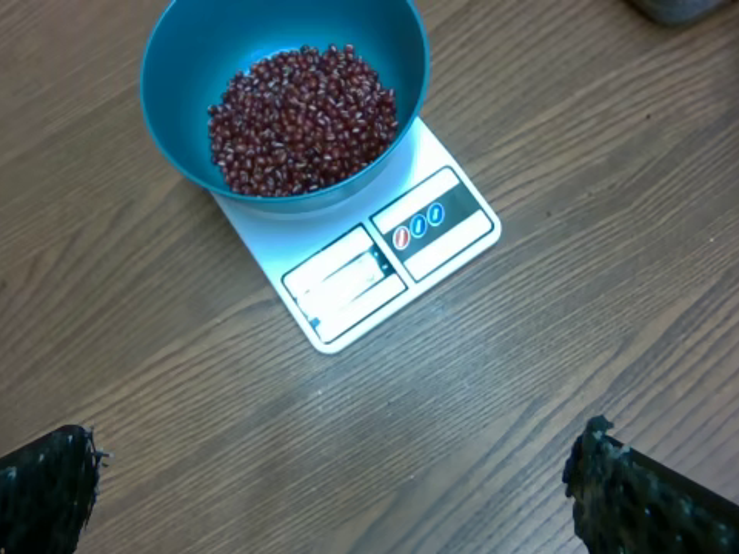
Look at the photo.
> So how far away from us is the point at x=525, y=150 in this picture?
37.7 cm
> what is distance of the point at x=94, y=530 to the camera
32.2 cm
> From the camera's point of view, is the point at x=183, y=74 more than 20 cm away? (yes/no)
yes
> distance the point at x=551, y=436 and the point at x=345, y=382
13.8 cm
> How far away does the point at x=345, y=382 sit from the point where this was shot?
34.0 cm
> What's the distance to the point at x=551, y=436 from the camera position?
32.8 cm
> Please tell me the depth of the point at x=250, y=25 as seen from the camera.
34.0 cm
